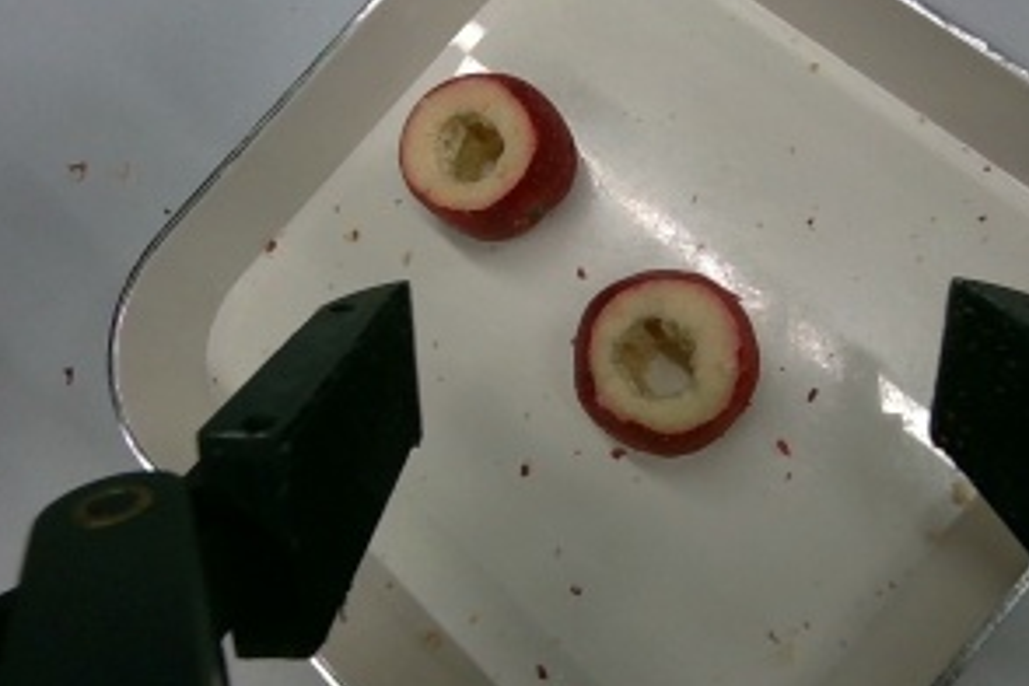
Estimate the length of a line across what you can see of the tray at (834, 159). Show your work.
Physical size ~ 15.0 cm
Opposite edges: (299, 81), (996, 611)
Apparent size = sqrt((996 - 299)**2 + (611 - 81)**2) = 876 px
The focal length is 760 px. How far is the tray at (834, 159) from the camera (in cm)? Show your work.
Depth = focal length * physical size / apparent size = 760 * 15.0 / 876 = 13.0 cm
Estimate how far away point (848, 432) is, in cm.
13.3
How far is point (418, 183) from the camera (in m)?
0.14
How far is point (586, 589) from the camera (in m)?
0.14
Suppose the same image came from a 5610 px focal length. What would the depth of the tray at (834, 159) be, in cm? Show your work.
Depth = focal length * physical size / apparent size = 5610 * 15.0 / 876 = 96.1 cm
